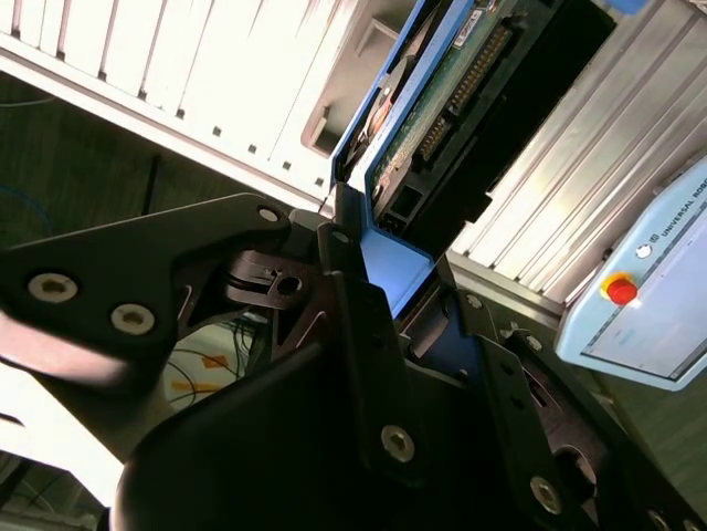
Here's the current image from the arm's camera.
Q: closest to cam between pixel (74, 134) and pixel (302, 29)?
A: Pixel (302, 29).
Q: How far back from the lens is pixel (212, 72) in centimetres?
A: 42.8 cm.
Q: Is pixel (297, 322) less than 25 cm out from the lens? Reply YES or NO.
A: YES.
